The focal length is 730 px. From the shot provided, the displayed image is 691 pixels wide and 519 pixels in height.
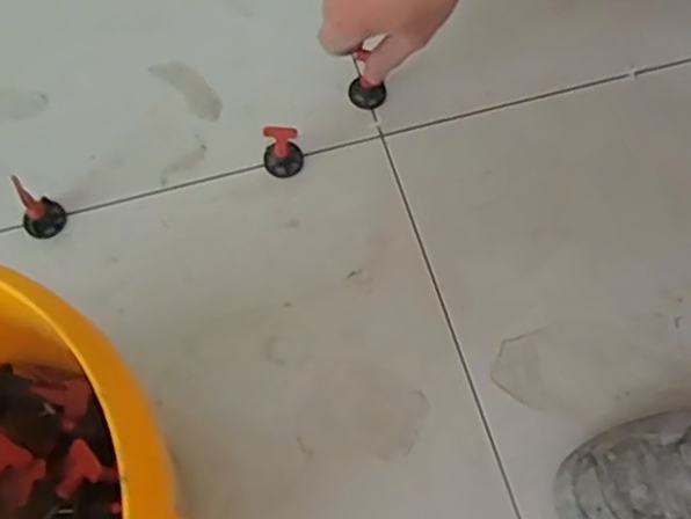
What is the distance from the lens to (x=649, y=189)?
1.937ft

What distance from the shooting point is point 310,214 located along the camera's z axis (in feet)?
1.846

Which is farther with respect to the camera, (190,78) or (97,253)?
(190,78)

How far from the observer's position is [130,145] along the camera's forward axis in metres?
0.574

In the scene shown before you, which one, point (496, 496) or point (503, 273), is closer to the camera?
point (496, 496)

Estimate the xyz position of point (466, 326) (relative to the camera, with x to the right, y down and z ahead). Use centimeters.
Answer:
(8.9, 4.9, 53.7)

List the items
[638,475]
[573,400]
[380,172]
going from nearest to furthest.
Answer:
1. [638,475]
2. [573,400]
3. [380,172]

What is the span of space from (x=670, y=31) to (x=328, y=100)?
309 millimetres

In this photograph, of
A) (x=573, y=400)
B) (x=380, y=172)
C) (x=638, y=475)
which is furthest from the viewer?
(x=380, y=172)

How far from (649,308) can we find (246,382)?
0.304m

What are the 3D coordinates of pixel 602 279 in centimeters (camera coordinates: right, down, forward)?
(19.6, 1.5, 55.9)

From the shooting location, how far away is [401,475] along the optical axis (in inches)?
19.52

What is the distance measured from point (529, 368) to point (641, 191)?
0.181 m

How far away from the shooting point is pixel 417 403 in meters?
0.514

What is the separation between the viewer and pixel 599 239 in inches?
22.47

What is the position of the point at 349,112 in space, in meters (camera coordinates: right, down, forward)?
(0.003, -0.119, 0.594)

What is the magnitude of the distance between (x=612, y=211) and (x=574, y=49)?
15.2 centimetres

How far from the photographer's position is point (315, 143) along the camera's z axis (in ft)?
1.911

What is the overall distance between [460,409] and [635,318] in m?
0.152

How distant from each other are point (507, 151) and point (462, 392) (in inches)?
7.90

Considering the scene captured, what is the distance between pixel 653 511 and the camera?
456 millimetres

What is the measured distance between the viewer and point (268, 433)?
1.649 ft

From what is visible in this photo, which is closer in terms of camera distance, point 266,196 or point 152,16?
point 266,196
